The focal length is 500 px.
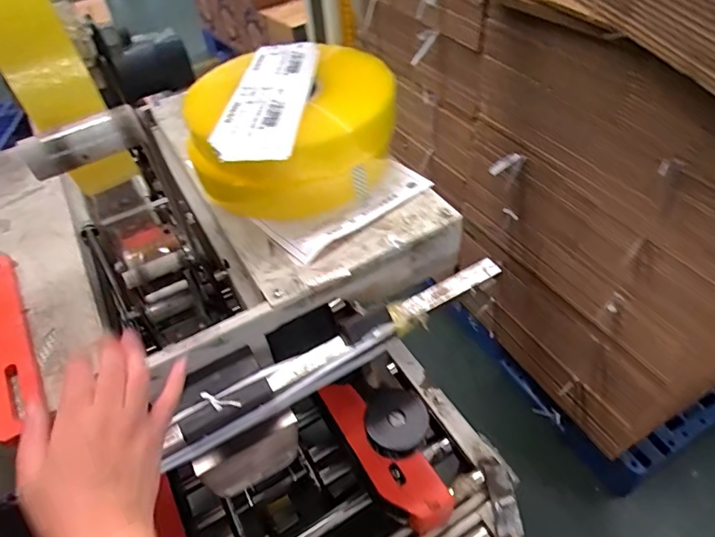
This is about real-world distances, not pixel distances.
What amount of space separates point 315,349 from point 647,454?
1.081m

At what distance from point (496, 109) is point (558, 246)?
0.328 metres

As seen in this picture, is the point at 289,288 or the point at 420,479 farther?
the point at 420,479

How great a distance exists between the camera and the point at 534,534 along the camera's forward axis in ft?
4.219

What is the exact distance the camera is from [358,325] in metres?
0.556

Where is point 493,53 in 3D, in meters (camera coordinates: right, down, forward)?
(0.283, -0.447, 1.044)

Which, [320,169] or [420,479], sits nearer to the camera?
[320,169]

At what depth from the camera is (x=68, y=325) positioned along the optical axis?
21.64 inches

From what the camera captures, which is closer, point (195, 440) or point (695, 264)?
point (195, 440)

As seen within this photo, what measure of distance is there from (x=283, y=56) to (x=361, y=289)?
1.219 feet

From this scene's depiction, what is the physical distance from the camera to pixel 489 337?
1.581 metres

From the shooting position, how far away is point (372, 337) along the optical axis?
21.89 inches

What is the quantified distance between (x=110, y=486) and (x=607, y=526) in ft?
4.284

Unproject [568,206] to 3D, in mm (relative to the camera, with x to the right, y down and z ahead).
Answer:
(426, -126, 1010)

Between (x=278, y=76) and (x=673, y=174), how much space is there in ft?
2.018

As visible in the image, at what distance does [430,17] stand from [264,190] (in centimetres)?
75.6

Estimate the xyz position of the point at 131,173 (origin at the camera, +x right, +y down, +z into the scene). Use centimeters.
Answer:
(-21.7, -9.1, 48.0)

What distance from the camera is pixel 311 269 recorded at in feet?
1.869

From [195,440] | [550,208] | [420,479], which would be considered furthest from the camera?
[550,208]

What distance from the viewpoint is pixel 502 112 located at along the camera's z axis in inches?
43.18

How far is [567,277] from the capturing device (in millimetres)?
1087

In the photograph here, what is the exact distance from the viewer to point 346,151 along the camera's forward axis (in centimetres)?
61.8

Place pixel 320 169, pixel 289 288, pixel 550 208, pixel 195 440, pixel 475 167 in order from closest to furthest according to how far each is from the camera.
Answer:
pixel 195 440, pixel 289 288, pixel 320 169, pixel 550 208, pixel 475 167
